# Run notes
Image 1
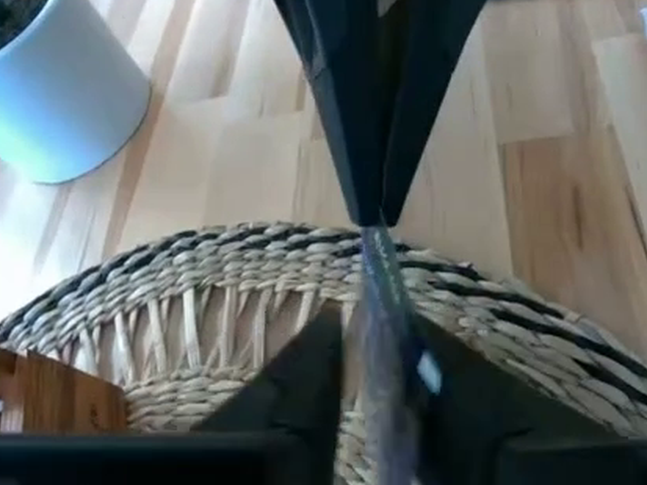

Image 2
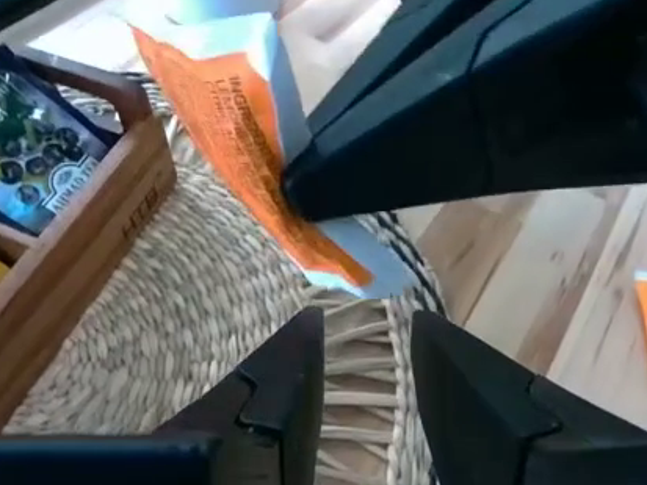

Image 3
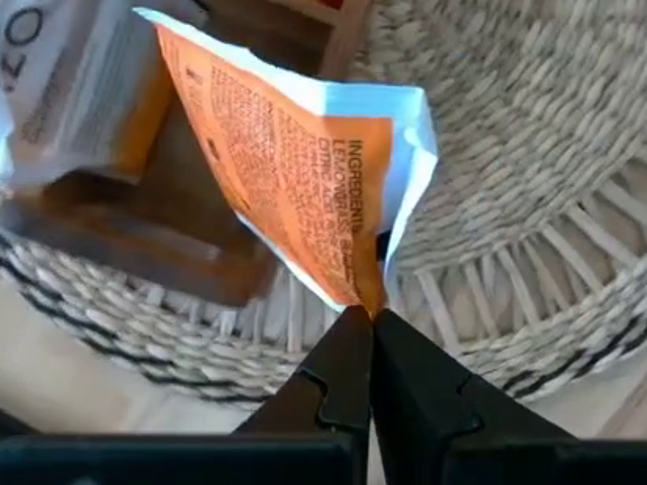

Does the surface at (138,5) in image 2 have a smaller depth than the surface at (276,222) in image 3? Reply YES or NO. NO.
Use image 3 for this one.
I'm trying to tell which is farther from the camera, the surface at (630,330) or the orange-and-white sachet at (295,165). The surface at (630,330).
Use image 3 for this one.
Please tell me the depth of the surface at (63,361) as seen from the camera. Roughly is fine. 21 centimetres.
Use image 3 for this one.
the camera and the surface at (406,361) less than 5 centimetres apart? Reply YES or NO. NO.
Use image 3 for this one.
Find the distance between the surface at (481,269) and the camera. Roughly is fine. 20 centimetres.
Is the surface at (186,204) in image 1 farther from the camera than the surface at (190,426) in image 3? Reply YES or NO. YES.
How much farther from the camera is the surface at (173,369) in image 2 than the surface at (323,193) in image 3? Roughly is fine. 13 centimetres.
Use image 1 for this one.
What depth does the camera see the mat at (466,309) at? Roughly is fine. 17 centimetres.
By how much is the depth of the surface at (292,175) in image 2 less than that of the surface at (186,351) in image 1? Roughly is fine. 11 centimetres.
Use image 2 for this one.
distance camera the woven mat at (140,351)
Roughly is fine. 23 centimetres.
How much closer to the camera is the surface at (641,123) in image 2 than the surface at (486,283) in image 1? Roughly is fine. 8 centimetres.
